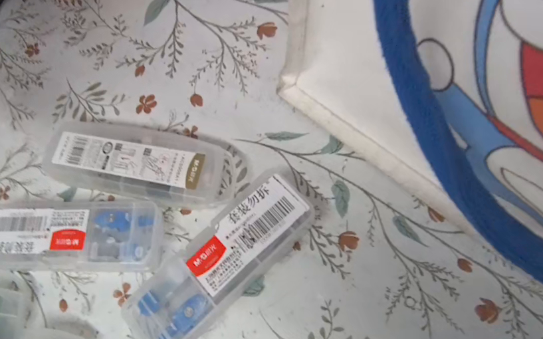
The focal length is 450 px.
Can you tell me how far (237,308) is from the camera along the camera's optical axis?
265 mm

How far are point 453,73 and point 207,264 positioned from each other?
0.507ft

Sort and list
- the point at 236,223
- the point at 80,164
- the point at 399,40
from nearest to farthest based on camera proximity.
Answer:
the point at 399,40
the point at 236,223
the point at 80,164

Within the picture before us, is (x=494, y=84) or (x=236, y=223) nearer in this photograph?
(x=494, y=84)

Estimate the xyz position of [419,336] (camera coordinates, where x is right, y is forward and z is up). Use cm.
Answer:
(7.8, 25.2, -8.6)

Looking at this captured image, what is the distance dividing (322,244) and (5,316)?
205 millimetres

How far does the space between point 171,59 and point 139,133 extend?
76mm

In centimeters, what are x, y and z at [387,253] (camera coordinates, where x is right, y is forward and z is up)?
(6.5, 27.3, -4.7)

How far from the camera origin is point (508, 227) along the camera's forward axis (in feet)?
0.643

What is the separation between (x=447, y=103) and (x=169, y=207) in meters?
0.173

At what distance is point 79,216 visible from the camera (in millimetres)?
282

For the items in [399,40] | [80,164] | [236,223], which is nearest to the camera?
[399,40]

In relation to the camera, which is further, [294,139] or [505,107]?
[294,139]

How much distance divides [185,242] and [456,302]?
16.1 centimetres

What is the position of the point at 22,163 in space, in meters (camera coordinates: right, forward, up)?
(-0.195, 0.325, 0.004)

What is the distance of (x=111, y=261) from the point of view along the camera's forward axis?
0.269 metres

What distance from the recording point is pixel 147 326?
0.816 ft

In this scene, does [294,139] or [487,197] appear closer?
[487,197]

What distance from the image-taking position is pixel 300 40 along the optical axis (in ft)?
0.923

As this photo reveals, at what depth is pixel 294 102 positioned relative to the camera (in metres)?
0.321

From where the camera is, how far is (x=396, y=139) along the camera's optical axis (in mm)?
277

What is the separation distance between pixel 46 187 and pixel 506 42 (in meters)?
0.292

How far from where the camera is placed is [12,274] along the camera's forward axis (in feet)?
0.930
